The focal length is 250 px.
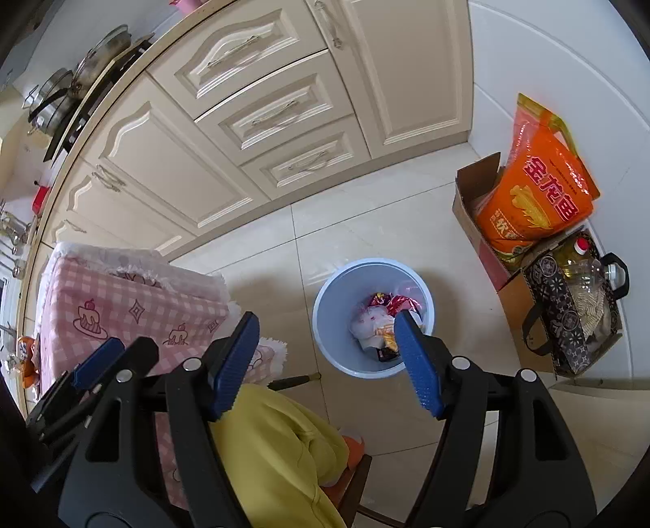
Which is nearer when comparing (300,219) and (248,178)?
(248,178)

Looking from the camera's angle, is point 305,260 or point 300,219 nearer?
point 305,260

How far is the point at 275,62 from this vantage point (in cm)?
47.5

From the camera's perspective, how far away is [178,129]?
564 millimetres

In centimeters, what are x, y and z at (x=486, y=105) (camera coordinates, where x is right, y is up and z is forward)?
(50.0, 45.3, 56.8)

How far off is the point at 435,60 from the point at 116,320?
0.893 metres

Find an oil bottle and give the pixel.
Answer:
[580,275]

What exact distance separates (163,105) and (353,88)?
0.522 meters

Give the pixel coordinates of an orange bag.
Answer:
(540, 191)

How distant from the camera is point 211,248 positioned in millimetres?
1093

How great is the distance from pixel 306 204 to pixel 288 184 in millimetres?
127

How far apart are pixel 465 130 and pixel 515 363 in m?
0.818

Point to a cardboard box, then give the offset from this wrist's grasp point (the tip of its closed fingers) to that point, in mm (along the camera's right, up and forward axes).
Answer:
[472,199], offset (456, 196, 555)

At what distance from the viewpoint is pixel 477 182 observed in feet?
2.101

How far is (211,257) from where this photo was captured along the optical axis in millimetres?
1071

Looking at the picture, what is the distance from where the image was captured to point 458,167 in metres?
0.812

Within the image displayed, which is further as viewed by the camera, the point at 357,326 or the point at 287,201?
the point at 287,201

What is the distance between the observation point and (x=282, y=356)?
418 millimetres

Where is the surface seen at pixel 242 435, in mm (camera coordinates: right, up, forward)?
(-102, -224, 230)

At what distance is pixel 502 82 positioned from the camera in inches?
16.92
